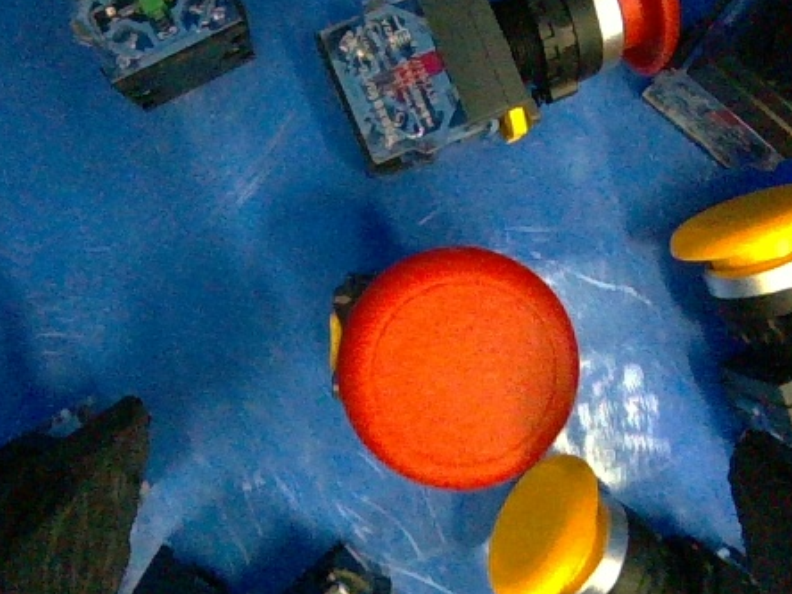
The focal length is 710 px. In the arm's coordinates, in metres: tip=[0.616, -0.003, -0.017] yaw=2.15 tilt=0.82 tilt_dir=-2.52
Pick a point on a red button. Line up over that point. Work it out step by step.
Red button: pixel (455, 364)
Spot straight below the gripper: (434, 429)
Error right in the image ≈ 0.003 m
Error up in the image ≈ 0.009 m
Image right, in the arm's axes = (cos(yaw), sin(yaw)) = (cos(2.15), sin(2.15)) = (-0.547, 0.837)
Image up, in the arm's axes = (-sin(yaw), cos(yaw)) = (-0.837, -0.547)
Move = error right · image right + error up · image up = 0.003 · (-0.547, 0.837) + 0.009 · (-0.837, -0.547) = (-0.009, -0.002) m
New position = tip + move = (0.616, -0.003) + (-0.009, -0.002) = (0.607, -0.005) m
Distance to move = √((-0.009)² + (-0.002)²) = 0.009 m
Lined up already (within 0.02 m)? 0.009 < 0.02, so yes
